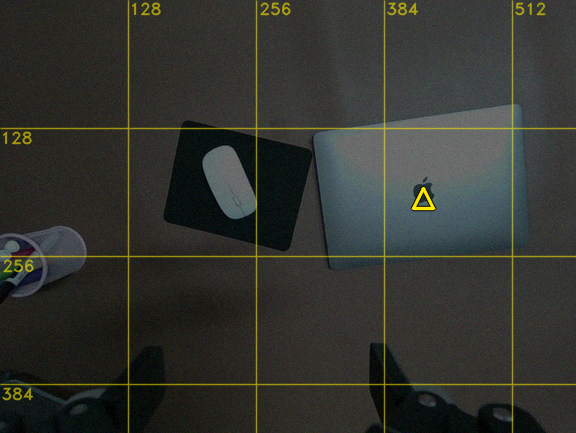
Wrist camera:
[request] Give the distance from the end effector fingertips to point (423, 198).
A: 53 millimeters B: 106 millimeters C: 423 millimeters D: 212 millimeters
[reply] C: 423 millimeters
